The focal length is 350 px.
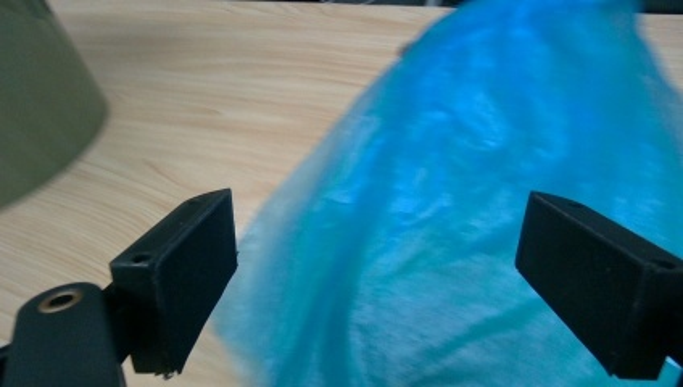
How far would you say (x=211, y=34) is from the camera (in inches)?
13.69

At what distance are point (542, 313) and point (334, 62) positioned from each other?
0.235 meters

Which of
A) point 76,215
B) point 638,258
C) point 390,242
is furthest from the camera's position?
point 76,215

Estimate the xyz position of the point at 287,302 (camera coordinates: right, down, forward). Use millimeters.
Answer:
(-25, 51, 162)

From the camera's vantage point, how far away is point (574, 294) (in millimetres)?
78

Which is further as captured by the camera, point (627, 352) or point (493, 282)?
point (493, 282)

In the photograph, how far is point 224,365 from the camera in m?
0.147

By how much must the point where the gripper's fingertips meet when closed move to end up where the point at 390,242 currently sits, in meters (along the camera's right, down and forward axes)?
(0.016, 0.018, 0.064)

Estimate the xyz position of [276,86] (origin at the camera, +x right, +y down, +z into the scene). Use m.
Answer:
(-0.051, -0.085, 0.278)

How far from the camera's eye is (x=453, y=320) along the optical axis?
5.91 inches

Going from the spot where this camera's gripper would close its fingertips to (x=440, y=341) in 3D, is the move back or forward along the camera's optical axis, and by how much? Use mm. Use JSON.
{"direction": "forward", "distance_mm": 33}

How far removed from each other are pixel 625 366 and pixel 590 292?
0.56 inches

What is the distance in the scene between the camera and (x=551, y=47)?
261 mm

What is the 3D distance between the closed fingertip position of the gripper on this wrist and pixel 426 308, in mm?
68

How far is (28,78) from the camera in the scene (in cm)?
20.8

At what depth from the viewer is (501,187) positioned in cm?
19.1

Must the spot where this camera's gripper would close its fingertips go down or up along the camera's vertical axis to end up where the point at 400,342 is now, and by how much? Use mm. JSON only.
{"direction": "down", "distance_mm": 56}

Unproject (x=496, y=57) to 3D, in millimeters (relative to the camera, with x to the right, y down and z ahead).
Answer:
(115, -100, 257)

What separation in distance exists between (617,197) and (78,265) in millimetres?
287

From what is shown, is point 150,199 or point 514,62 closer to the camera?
point 150,199

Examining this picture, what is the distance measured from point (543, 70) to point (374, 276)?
19.6 cm

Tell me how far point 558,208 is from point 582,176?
0.440ft

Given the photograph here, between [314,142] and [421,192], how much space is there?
0.079 m

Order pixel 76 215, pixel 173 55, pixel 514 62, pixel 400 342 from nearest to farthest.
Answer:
pixel 400 342, pixel 76 215, pixel 514 62, pixel 173 55

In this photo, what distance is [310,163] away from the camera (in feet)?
0.717

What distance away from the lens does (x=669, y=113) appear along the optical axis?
21.4 centimetres

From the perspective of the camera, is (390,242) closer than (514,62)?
Yes
